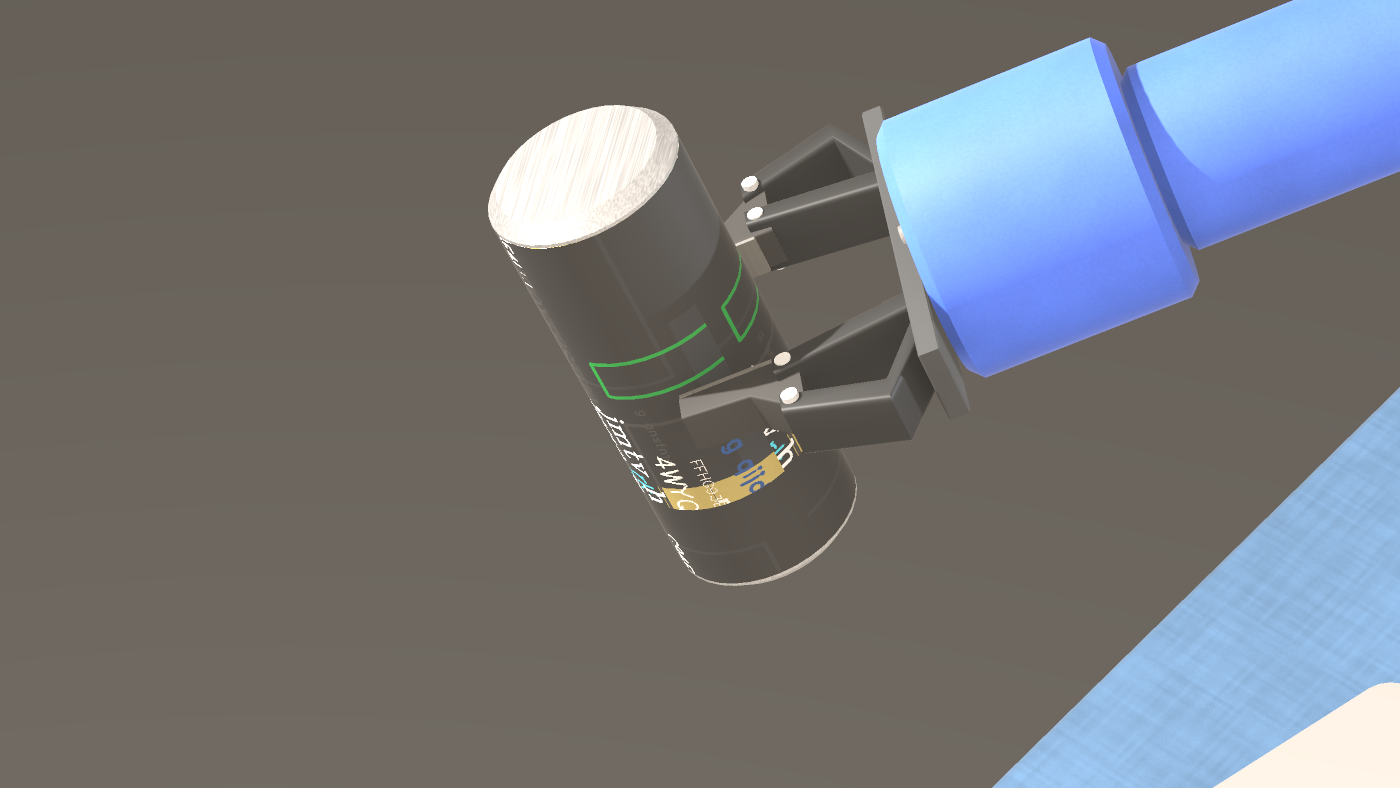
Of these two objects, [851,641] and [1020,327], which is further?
[851,641]

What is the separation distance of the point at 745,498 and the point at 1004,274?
3.90 inches

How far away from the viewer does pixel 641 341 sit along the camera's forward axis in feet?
3.325

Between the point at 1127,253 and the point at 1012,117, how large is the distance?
0.045 meters

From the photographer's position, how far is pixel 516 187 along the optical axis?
3.323 feet

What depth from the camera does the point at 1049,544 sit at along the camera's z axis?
227.0 cm

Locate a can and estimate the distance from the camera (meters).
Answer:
(664, 336), 1.013 meters

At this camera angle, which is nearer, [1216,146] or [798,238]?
[1216,146]

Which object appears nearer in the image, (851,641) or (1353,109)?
(1353,109)

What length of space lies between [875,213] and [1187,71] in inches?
3.90

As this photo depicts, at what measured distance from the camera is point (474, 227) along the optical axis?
246.5cm

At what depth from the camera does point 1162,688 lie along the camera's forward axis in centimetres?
126.9

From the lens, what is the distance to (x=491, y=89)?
2553 mm

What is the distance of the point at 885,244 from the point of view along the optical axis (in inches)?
96.24

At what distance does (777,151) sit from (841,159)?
1426 mm

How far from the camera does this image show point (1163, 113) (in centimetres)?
100.3

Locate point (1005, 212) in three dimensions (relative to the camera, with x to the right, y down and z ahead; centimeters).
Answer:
(7.7, -4.6, 99.8)

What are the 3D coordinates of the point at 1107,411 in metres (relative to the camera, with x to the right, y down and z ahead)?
(0.241, 0.010, 2.341)
